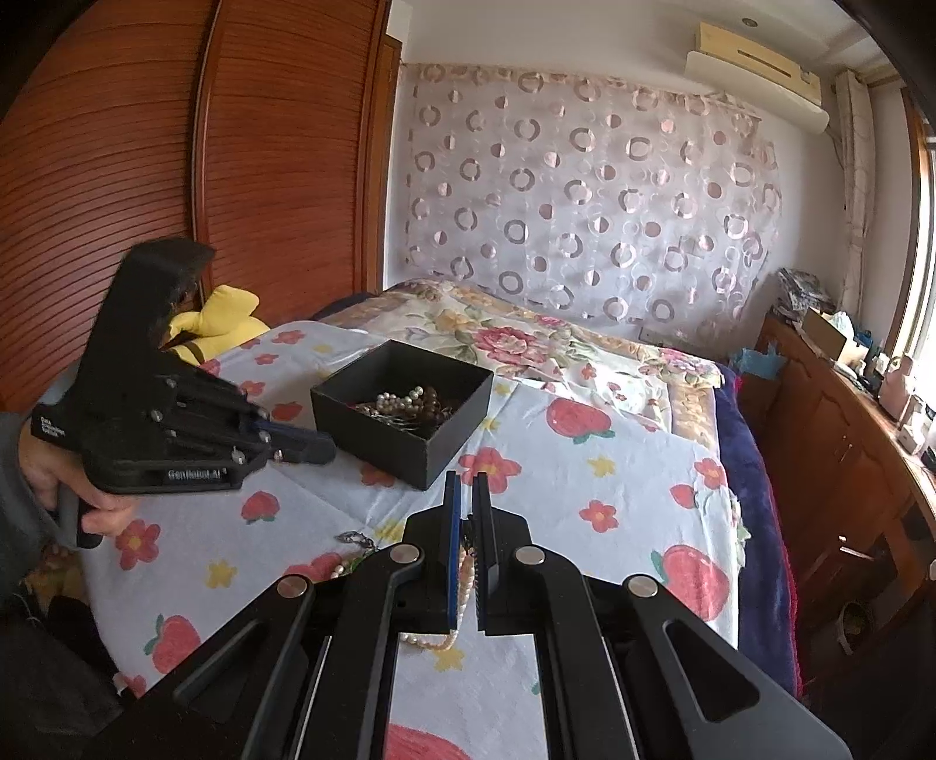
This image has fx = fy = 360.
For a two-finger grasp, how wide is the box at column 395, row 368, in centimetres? 14.2
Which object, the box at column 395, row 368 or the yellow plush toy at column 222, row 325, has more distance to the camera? yellow plush toy
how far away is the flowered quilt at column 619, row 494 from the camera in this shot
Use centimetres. 30.4
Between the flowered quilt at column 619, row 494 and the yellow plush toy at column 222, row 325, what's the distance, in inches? 32.1
